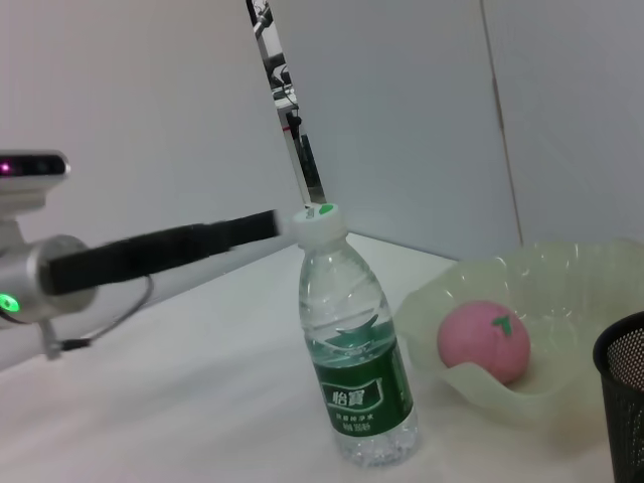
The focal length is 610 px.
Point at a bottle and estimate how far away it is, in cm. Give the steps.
Pixel: (354, 370)
Edge pixels: (307, 346), (393, 323)
Size in pixels = sqrt((393 - 307)^2 + (346 - 323)^2) = 89 px
Physical size: about 5.9 cm
Depth = focal length * physical size / size in pixels = 610 * 5.9 / 89 = 40.4 cm
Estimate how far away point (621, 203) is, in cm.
49.2
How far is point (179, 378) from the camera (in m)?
0.62
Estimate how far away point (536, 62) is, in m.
0.51
